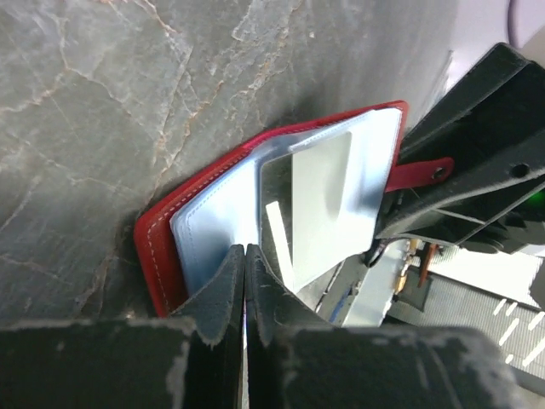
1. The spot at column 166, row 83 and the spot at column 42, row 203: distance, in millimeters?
45
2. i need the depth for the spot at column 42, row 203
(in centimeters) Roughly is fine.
8
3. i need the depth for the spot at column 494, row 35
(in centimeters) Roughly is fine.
57
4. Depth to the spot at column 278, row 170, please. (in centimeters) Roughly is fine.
15
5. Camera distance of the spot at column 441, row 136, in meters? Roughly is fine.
0.23
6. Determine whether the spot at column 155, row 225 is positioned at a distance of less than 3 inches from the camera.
no
